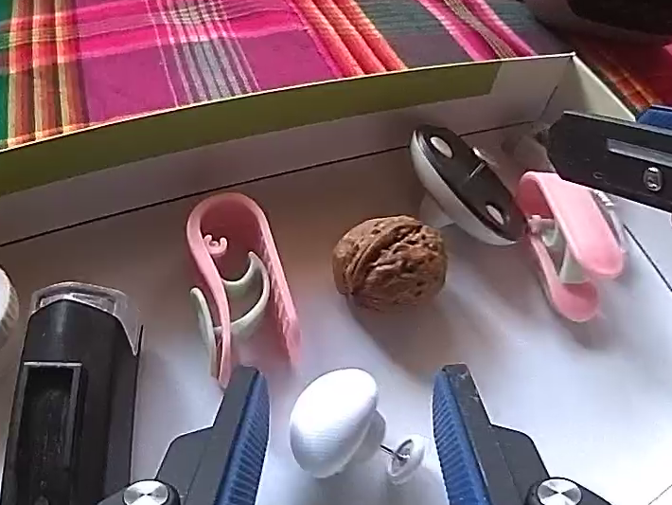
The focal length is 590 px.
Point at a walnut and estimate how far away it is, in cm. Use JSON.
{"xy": [389, 263], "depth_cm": 14.4}
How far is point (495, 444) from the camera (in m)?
0.091
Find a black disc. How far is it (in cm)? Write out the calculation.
Pixel: (467, 187)
Opposite edges: (420, 127), (511, 244)
Apparent size = √((511 − 420)² + (244 − 127)²) = 148 px
Actual size ≈ 4.5 cm
Distance = focal length × actual size / apparent size = 590 × 4.5 / 148 = 17.9 cm
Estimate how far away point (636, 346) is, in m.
0.170
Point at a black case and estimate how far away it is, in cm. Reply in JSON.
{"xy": [64, 395], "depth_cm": 10.8}
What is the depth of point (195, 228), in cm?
14.5
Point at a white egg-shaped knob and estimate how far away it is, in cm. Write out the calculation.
Pixel: (335, 422)
Opposite edges: (325, 373), (344, 470)
Apparent size = √((344 − 325)² + (470 − 373)²) = 99 px
Actual size ≈ 2.1 cm
Distance = focal length × actual size / apparent size = 590 × 2.1 / 99 = 12.5 cm
